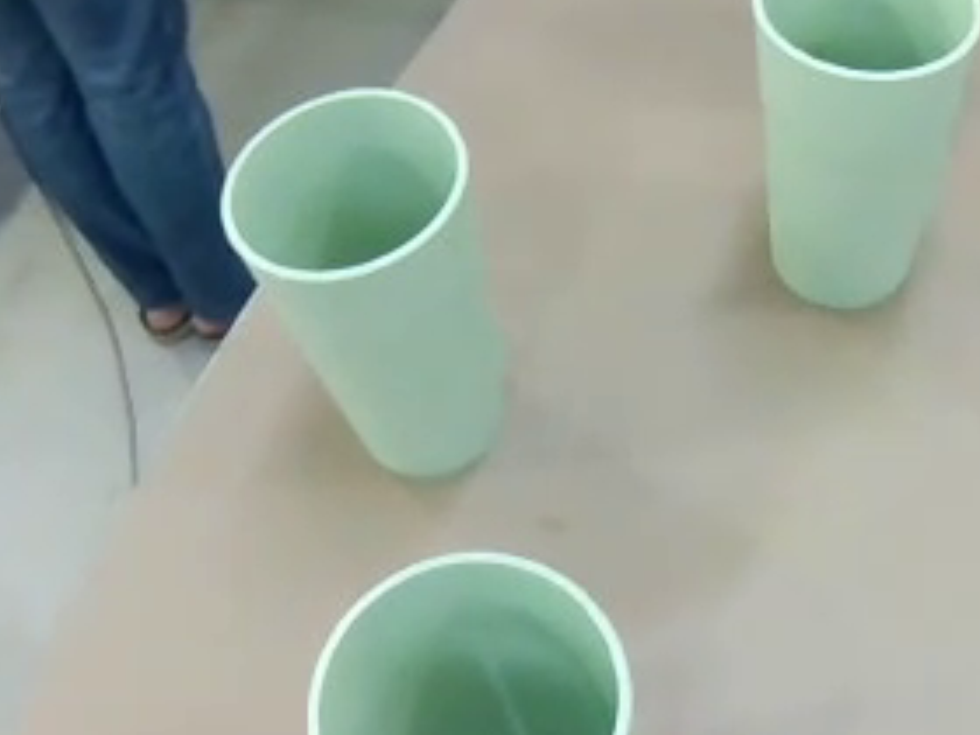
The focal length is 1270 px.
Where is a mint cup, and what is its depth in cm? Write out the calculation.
Location: (866, 19)
Edge pixels: (764, 119), (957, 119)
Span in the image = 957 - 764 = 193 px
Real span ≈ 7.6 cm
Depth = focal length · real span / span in the image = 1270 · 7.6 / 193 = 50.0 cm
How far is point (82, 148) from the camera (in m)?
1.409
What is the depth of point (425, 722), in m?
0.408
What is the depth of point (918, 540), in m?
0.529
